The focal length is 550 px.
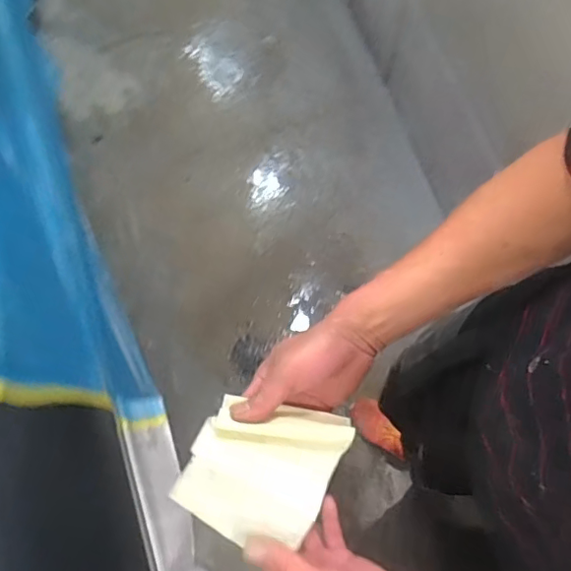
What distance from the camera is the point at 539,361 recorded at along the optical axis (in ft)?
1.315

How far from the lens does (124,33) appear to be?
1836 millimetres

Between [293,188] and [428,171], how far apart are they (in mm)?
406

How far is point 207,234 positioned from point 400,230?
1.890 ft

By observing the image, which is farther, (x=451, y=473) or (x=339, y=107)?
(x=339, y=107)

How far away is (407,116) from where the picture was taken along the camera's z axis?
1.637 m

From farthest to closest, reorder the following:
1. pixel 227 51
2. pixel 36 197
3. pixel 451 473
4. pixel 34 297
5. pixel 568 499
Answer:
1. pixel 227 51
2. pixel 36 197
3. pixel 34 297
4. pixel 451 473
5. pixel 568 499

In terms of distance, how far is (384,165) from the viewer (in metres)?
1.669

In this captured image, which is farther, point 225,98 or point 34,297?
point 225,98

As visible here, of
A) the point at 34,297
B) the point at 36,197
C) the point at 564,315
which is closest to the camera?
the point at 564,315

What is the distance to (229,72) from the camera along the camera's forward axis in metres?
1.787

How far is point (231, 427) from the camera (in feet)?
1.573

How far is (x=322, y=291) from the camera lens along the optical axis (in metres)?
1.631

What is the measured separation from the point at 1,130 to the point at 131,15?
1.158 meters

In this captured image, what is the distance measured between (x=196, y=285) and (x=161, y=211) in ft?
0.832

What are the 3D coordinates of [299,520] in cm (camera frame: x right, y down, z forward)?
(1.3, 20.8, 48.9)

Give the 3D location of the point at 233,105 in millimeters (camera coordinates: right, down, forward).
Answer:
(-166, -578, 1778)

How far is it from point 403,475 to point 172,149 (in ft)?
3.938

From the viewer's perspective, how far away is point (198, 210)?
1684mm

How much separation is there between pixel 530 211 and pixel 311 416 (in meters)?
0.260

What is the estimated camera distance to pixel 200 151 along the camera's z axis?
1.752 m

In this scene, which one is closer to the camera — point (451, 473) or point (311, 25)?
point (451, 473)

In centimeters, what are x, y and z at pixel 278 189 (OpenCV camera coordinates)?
(-2.3, -29.8, 171.5)
